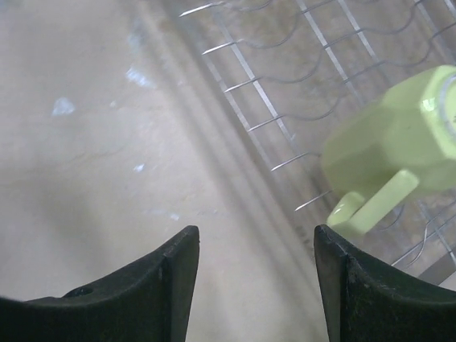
Would a move to the left bring the gripper in line with the green mug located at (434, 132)?

No.

How deep is the green mug relative to the fingertips, in the gripper's pointing direction? Measure in centimetres. Number only.

5.1

